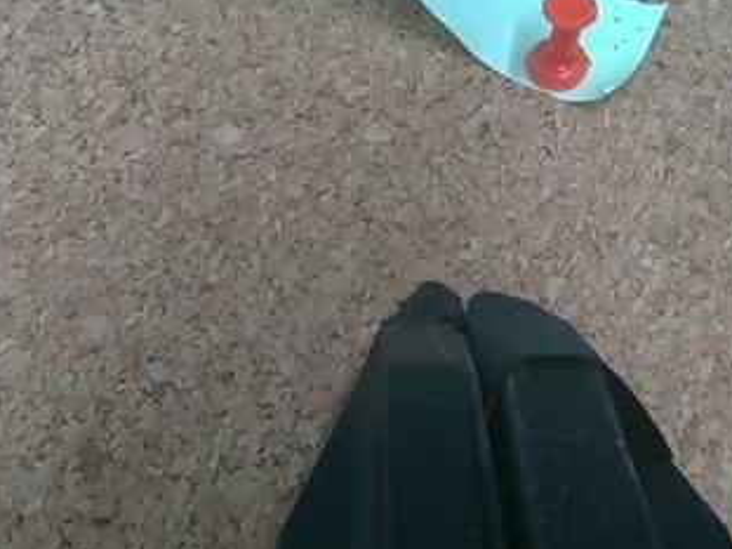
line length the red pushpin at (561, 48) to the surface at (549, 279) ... 0.032 metres.
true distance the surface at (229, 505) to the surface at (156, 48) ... 0.062 metres.
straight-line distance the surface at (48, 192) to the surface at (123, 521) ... 0.041 metres.
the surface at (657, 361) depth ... 0.106 metres.
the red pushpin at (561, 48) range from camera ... 0.121 metres.
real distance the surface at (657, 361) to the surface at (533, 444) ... 0.043 metres.
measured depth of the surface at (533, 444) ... 0.068 metres.
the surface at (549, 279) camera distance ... 0.110 metres.
